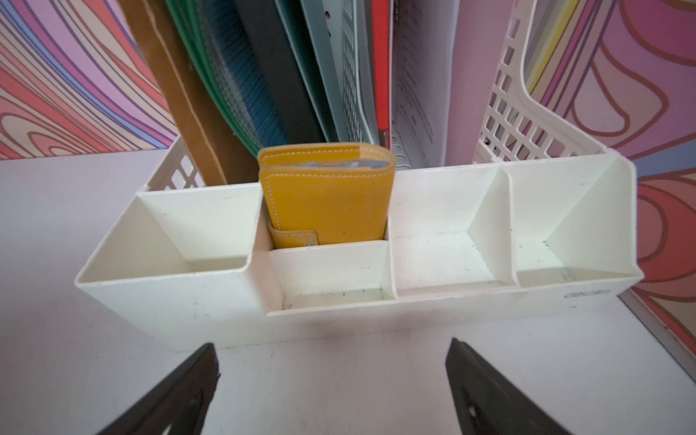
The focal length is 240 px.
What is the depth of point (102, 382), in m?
0.164
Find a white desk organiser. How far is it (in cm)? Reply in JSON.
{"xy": [511, 237], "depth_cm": 17.3}
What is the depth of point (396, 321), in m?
0.170
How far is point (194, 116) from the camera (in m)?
0.137
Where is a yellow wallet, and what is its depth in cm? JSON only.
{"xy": [327, 185], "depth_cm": 13.2}
